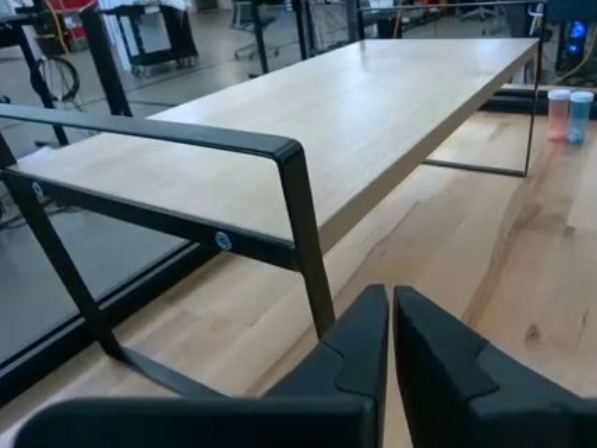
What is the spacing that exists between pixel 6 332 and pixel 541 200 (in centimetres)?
181.3

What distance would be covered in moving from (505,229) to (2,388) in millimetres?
345

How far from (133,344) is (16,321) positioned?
1.67 meters

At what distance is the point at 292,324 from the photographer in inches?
11.33

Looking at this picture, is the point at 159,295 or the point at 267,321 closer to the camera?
the point at 267,321

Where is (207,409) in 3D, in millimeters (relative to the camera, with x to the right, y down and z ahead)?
(-7, 14, 36)

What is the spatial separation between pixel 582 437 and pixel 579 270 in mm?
288

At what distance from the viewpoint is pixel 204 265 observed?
1.188 feet

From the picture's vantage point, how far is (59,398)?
0.28 meters

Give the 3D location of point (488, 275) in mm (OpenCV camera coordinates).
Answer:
(126, 34, 287)

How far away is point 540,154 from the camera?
40.2 cm

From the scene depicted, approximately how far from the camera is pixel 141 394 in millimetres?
275

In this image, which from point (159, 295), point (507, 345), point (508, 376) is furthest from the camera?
point (159, 295)

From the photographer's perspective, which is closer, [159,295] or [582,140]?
[159,295]

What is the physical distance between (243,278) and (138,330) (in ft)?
0.25

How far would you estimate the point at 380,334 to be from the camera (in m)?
0.08

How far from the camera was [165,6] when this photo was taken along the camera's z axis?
401.6 centimetres

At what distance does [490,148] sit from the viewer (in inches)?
16.81

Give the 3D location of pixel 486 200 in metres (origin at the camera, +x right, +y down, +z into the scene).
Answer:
(0.155, -0.020, 0.359)

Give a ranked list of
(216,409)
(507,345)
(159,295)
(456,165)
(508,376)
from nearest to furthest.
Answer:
(216,409) < (508,376) < (507,345) < (159,295) < (456,165)

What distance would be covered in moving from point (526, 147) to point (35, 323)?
173.4cm

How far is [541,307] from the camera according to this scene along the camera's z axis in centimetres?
25.5

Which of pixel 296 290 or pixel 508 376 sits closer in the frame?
pixel 508 376
